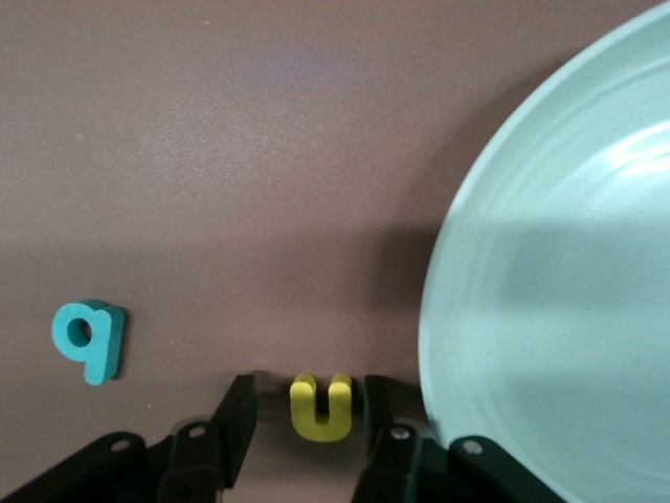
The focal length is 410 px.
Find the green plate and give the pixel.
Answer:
(555,294)
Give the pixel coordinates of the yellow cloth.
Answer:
yellow cloth not found
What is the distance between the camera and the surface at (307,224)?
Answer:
15.0 cm
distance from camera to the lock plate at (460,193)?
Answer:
not in this picture
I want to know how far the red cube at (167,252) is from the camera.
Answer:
no red cube in this image
